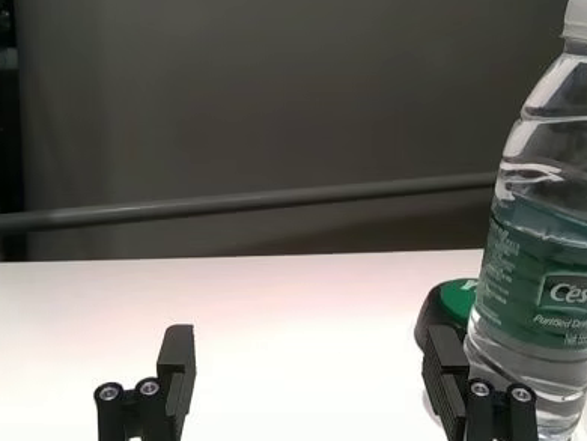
which is nearer, the horizontal grey rail at (x=256, y=203) or the spot at (x=435, y=208)
A. the spot at (x=435, y=208)
B. the horizontal grey rail at (x=256, y=203)
Answer: B. the horizontal grey rail at (x=256, y=203)
Taking depth into account, what's the distance between the horizontal grey rail at (x=256, y=203) and the spot at (x=434, y=318)?
A. 44.4 cm
B. 96.2 cm
C. 20.4 cm
Answer: A. 44.4 cm
I want to know how far the spot at (x=467, y=56) is from the camera.
A. 104.3 cm
B. 59.6 cm
Answer: A. 104.3 cm
Would you say the spot at (x=488, y=401) is behind the spot at (x=395, y=155), depth-wise, from the camera's view?
A. Yes
B. No
Answer: B. No
